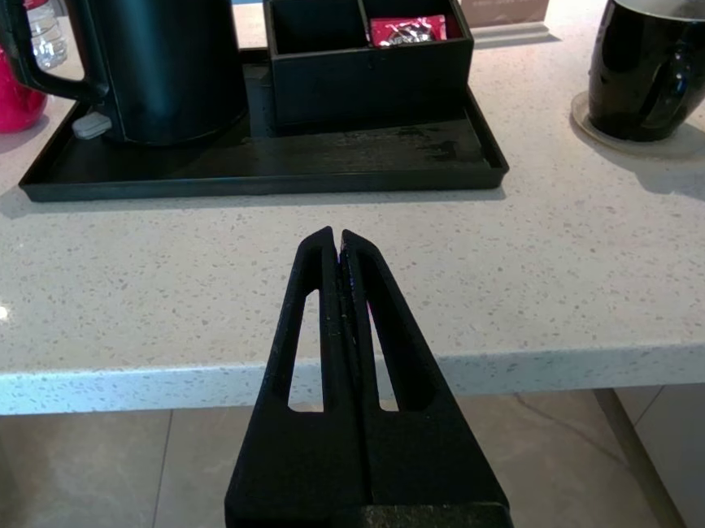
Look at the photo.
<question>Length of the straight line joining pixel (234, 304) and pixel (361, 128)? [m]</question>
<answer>0.215 metres</answer>
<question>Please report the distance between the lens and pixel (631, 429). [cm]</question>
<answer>118.6 centimetres</answer>
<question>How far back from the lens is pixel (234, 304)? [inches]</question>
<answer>12.2 inches</answer>
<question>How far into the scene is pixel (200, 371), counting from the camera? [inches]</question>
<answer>11.0 inches</answer>
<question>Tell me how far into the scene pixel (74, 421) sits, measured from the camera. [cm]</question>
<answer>116.7 centimetres</answer>
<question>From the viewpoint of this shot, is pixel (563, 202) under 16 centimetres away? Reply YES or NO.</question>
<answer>NO</answer>
